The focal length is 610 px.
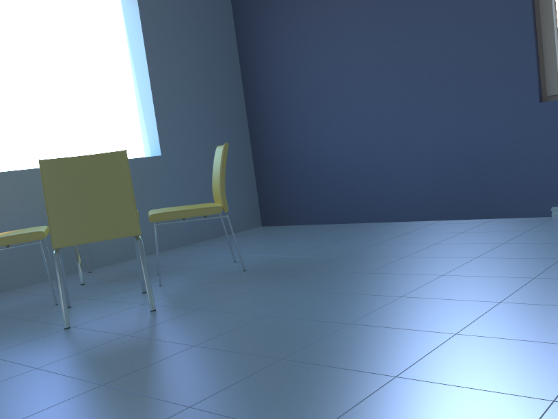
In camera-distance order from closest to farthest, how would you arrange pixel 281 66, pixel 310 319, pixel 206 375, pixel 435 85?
pixel 206 375
pixel 310 319
pixel 435 85
pixel 281 66

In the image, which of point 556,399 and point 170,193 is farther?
point 170,193

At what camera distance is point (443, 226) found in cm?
393

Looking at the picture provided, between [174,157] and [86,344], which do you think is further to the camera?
[174,157]

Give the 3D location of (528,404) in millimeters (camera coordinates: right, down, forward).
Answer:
(532, 415, 1264)

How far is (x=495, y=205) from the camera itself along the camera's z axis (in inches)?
156

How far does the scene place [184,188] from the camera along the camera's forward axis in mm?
4765

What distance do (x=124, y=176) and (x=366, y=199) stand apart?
95.5 inches

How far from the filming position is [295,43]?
485cm

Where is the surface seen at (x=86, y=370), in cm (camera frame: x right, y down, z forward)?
(-61, 51, 194)

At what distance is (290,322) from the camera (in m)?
2.16

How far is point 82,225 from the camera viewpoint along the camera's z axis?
2565mm

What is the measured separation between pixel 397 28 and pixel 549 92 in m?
1.15

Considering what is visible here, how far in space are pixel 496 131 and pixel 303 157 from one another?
1622mm

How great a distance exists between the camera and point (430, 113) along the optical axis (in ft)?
13.7

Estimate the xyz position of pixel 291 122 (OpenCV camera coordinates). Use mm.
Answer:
(105, -710, 4996)

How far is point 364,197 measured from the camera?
464 centimetres

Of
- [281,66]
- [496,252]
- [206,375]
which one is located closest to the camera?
[206,375]

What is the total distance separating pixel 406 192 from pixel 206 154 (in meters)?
1.65

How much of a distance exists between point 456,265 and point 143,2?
10.3 ft

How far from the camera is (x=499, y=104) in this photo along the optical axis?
3.85 metres

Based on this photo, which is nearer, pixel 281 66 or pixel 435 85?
pixel 435 85

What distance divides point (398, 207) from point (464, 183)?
21.9 inches
